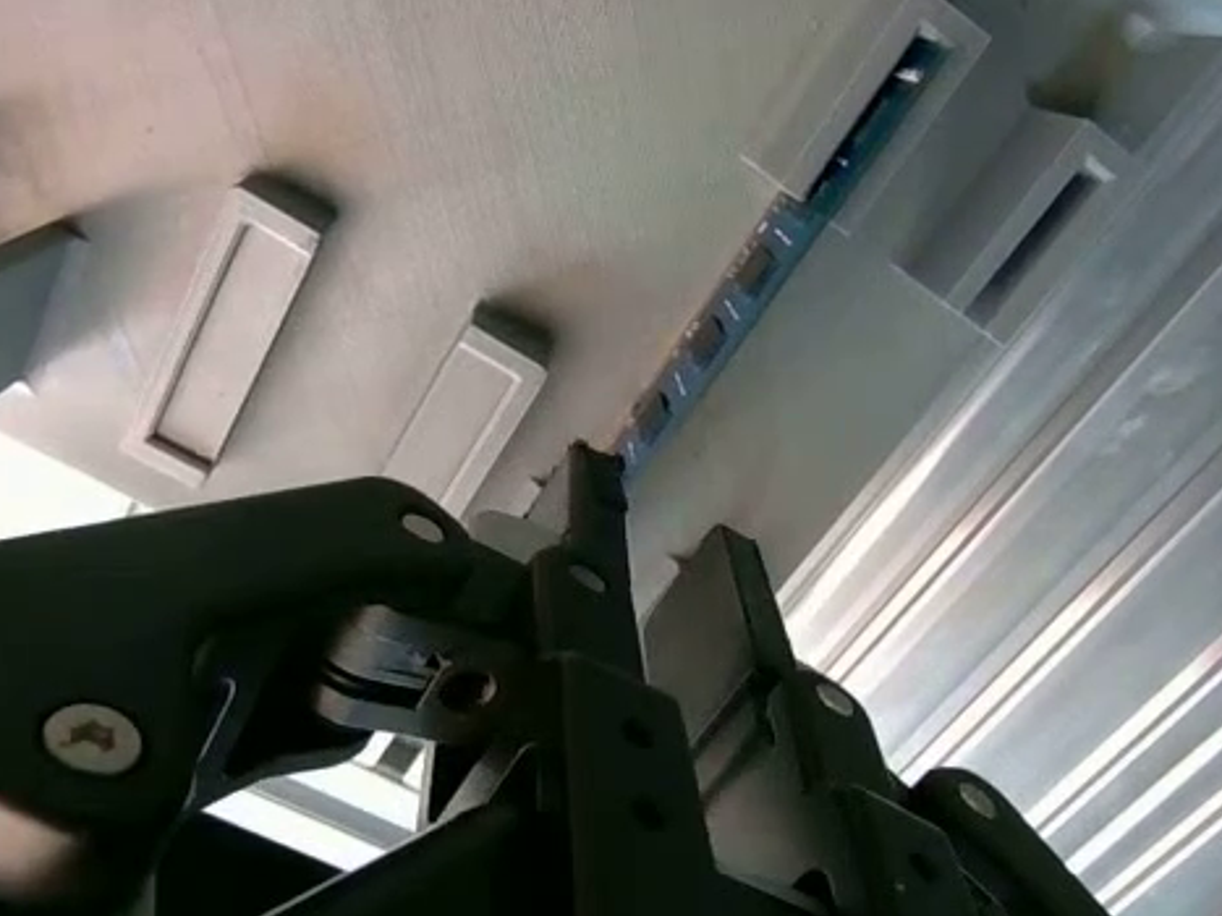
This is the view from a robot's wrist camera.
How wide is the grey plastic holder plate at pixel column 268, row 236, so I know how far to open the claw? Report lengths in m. About 0.016 m.
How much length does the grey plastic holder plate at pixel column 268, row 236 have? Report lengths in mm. About 61 mm.
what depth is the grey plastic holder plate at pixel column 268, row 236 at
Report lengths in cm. About 18.5 cm.
